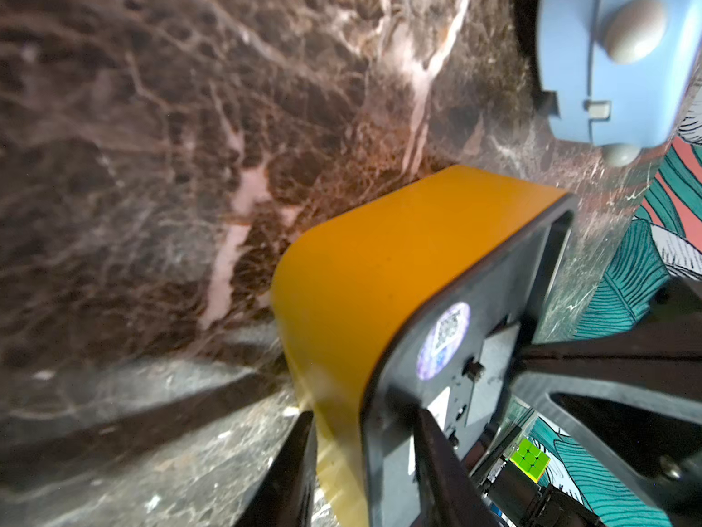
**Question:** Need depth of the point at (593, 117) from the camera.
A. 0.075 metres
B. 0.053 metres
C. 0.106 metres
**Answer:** C

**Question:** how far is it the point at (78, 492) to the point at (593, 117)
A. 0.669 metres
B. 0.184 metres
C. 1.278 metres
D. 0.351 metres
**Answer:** B

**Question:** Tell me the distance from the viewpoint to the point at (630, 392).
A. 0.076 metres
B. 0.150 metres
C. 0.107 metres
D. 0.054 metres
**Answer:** C

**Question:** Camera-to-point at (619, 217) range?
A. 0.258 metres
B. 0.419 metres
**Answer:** B

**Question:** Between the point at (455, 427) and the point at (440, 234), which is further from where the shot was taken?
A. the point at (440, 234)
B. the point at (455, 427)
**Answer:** B

